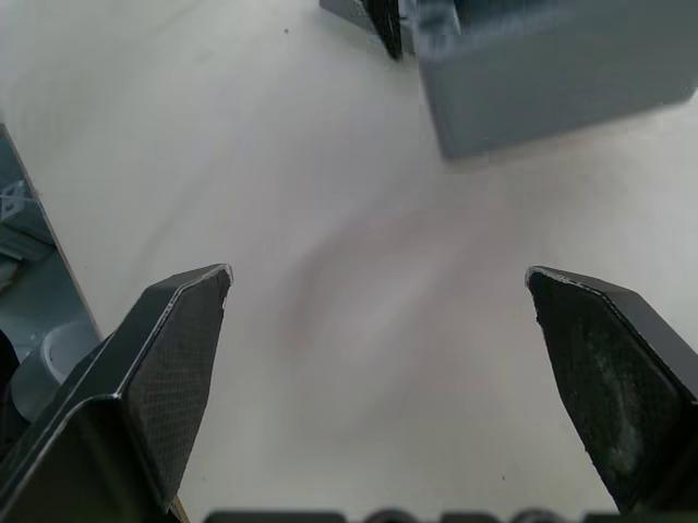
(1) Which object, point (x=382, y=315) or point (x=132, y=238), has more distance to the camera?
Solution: point (x=132, y=238)
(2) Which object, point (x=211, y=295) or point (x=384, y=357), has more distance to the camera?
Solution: point (x=384, y=357)
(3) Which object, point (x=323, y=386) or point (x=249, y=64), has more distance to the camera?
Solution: point (x=249, y=64)
